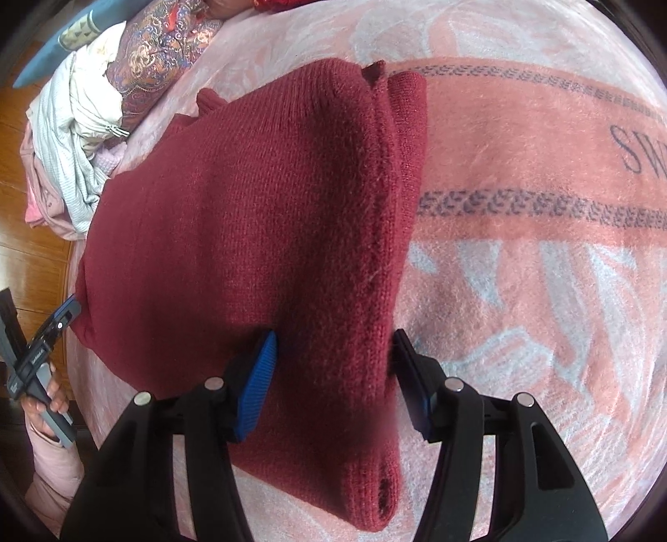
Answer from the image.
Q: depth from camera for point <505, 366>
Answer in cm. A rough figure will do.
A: 9 cm
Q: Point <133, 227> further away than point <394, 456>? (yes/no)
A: yes
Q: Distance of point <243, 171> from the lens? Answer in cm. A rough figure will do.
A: 14 cm
